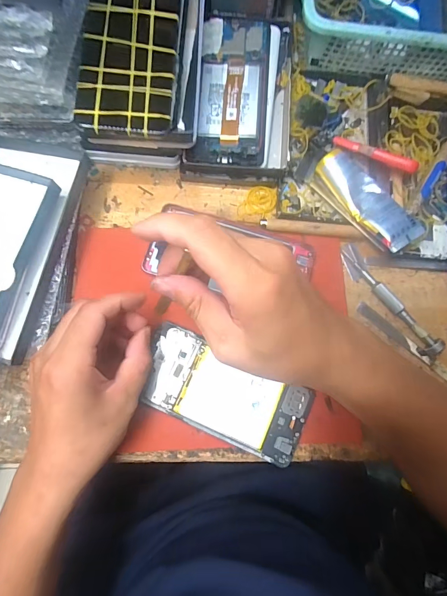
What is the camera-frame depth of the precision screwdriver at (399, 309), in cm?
32.1
